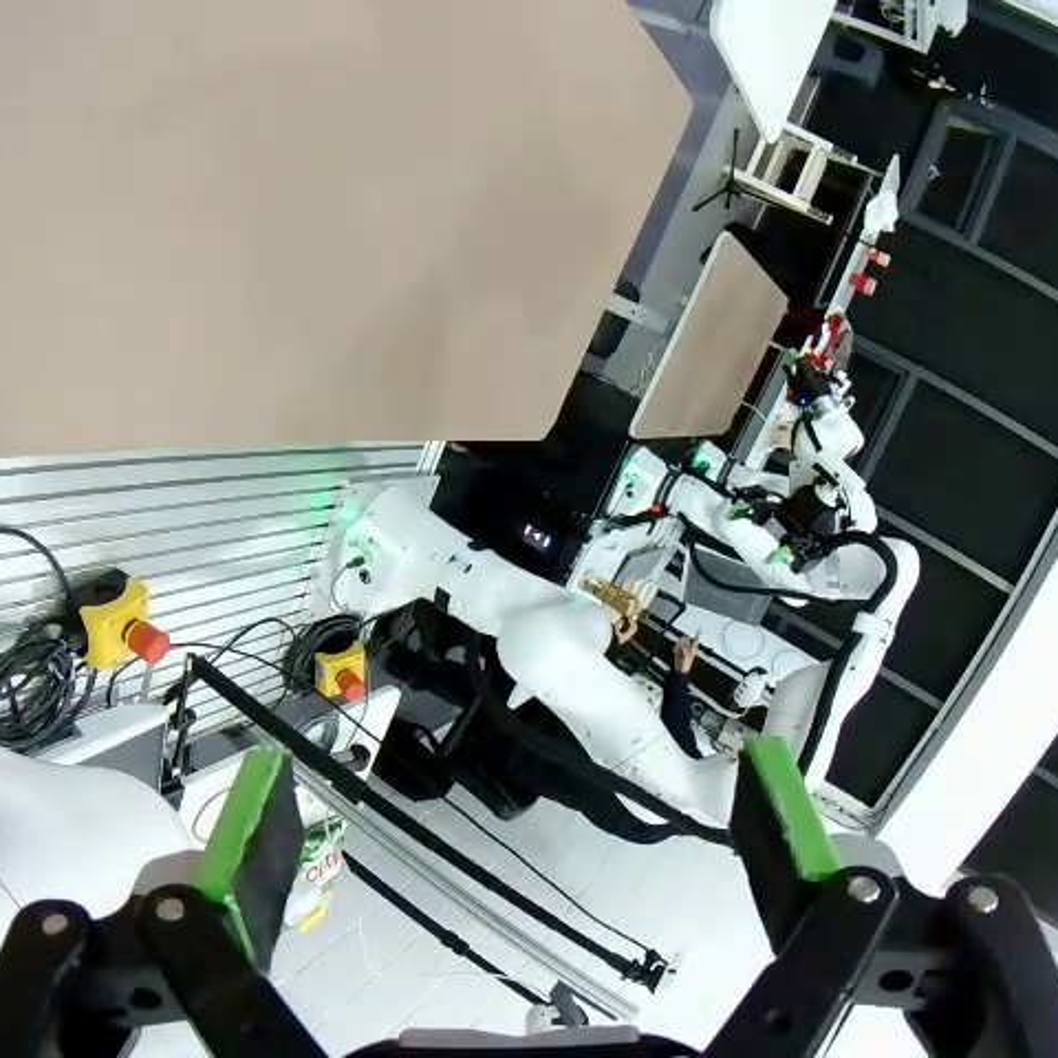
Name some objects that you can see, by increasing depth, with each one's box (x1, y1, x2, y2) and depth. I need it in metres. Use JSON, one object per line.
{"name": "white table", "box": [710, 0, 835, 143], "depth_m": 1.209}
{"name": "white table", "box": [628, 231, 787, 441], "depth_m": 2.233}

